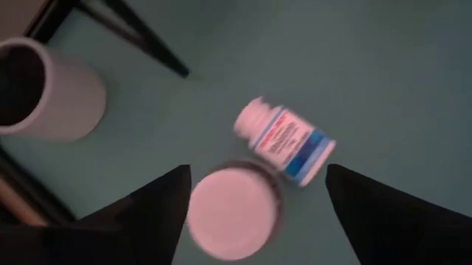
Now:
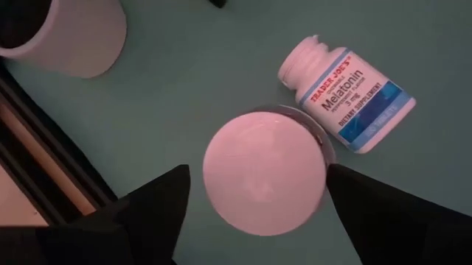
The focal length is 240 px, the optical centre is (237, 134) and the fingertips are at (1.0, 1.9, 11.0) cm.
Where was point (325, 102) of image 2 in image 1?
[271, 147]
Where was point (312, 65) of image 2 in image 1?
[259, 120]
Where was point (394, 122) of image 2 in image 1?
[322, 160]
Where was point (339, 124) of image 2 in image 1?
[283, 164]
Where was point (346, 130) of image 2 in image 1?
[289, 168]
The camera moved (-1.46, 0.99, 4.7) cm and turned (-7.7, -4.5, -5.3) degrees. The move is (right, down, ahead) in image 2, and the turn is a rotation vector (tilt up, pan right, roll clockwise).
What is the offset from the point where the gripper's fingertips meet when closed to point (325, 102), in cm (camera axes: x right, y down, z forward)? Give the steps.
Match in image 1: (271, 147)
Lens distortion: small
Corrected for the turn = (271, 147) rotated by (7.7, 4.5, 5.3) degrees = (291, 119)
Parallax in x = 291 - 325 = -34 px
Pixels from centre = 291 - 237 = 54 px
Depth = (focal length × move right - pixels from centre × move ahead) / parallax = (240 × (-1.46) - 54 × 4.7) / (-34) = (-350.4 - 253.8) / (-34) = -604.2 / (-34) = 17.8 cm
Right of the camera = (x - centre x) × depth / focal length = (325 - 237) × 17.8 / 240 = 6.5 cm
Down from the camera = (y - centre y) × depth / focal length = (102 - 134) × 17.8 / 240 = -2.4 cm
From the fingertips = (right, down, depth) - fingertips = (6.5, -2.4, 17.8) - (1.0, 1.9, 11.0) = (5.5, -4.3, 6.8) cm
Between the fingers? no
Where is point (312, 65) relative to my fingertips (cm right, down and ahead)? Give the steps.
Match in image 1: (259, 120)
Lens distortion: small
Corrected for the turn = (259, 120) rotated by (7.7, 4.5, 5.3) degrees = (281, 90)
Parallax in x = 281 - 312 = -31 px
Pixels from centre = 281 - 237 = 44 px
Depth = (focal length × move right - pixels from centre × move ahead) / parallax = (240 × (-1.46) - 44 × 4.7) / (-31) = (-350.4 - 206.8) / (-31) = -557.2 / (-31) = 18.0 cm
Right of the camera = (x - centre x) × depth / focal length = (312 - 237) × 18.0 / 240 = 5.6 cm
Down from the camera = (y - centre y) × depth / focal length = (65 - 134) × 18.0 / 240 = -5.2 cm
From the fingertips = (right, down, depth) - fingertips = (5.6, -5.2, 18.0) - (1.0, 1.9, 11.0) = (4.6, -7.1, 7.0) cm
Between the fingers? no
